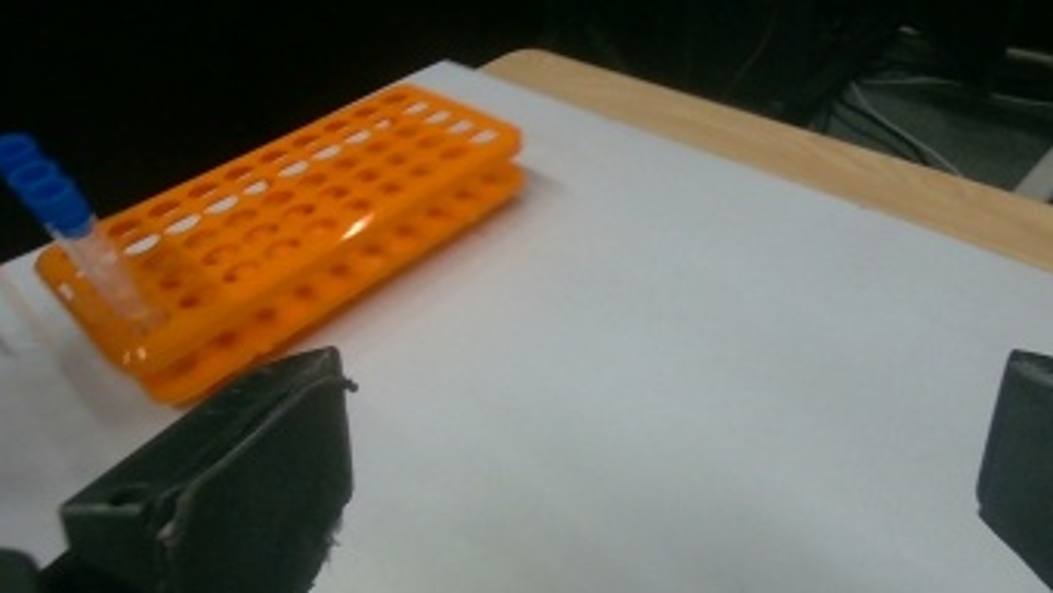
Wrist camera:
The length of the orange rack is what, in cm? Answer in a sentence.
Judging from the image, the orange rack is about 24.1cm long.
